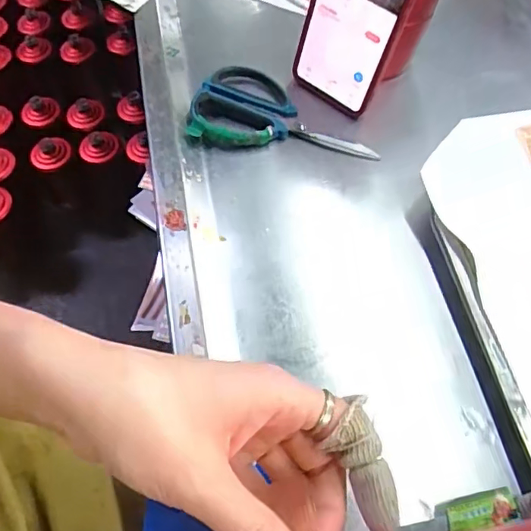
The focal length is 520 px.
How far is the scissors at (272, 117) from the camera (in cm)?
45.9
